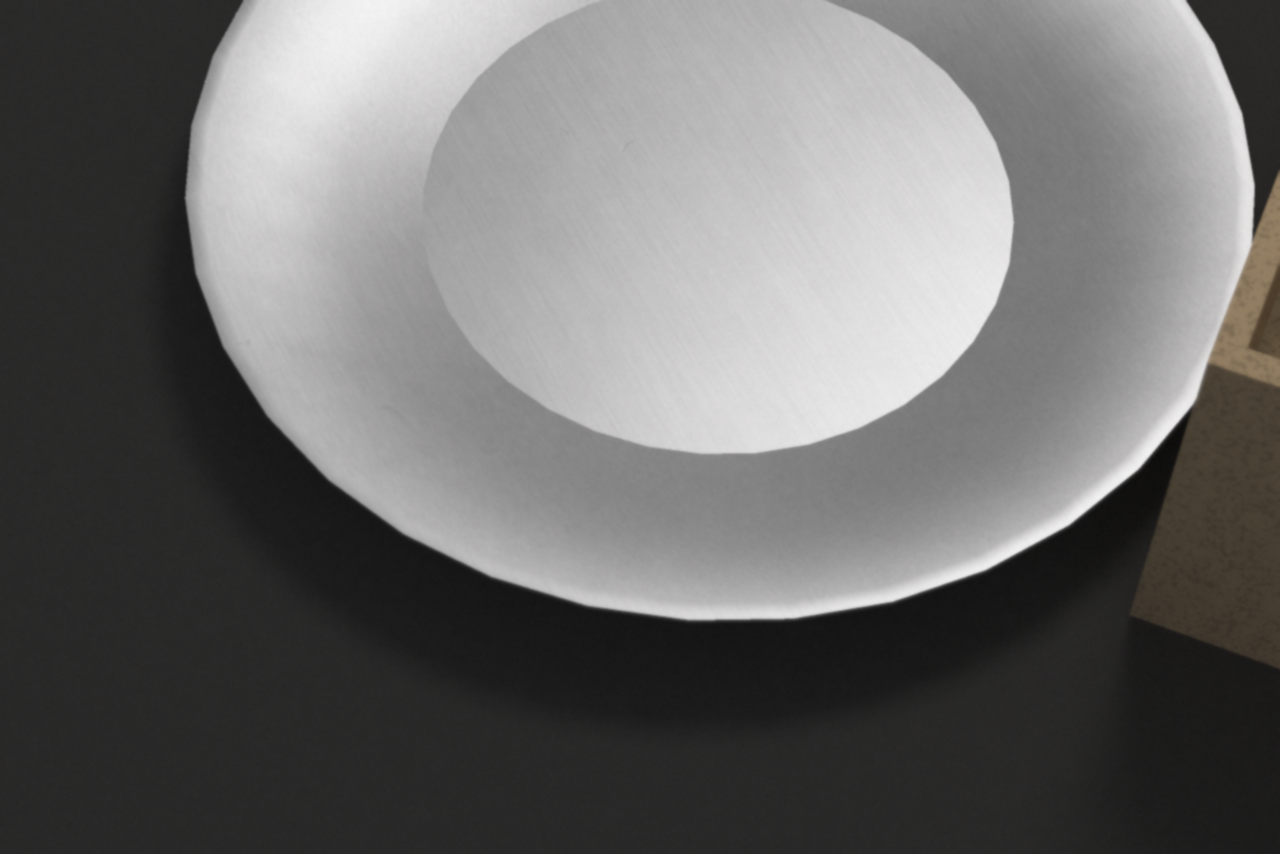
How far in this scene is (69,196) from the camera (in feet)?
1.73

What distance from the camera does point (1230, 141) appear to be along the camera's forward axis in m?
0.51

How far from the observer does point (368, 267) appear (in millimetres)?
508

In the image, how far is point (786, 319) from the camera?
50.8 cm

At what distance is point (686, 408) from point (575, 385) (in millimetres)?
20

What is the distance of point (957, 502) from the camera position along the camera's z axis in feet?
1.56

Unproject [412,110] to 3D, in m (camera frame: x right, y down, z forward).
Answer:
(-0.042, -0.059, 0.531)

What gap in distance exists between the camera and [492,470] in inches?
18.94

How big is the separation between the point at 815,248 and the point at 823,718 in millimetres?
93

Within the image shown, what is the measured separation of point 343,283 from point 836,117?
0.326 ft

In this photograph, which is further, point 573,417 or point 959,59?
point 959,59

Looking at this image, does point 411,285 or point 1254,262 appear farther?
point 411,285

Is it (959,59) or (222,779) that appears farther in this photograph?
(959,59)

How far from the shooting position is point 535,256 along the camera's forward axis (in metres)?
0.52

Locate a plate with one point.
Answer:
[721,276]

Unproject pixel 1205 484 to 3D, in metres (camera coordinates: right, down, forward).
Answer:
(0.087, 0.009, 0.442)

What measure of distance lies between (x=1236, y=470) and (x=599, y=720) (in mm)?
111

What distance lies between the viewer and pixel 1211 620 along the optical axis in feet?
1.55
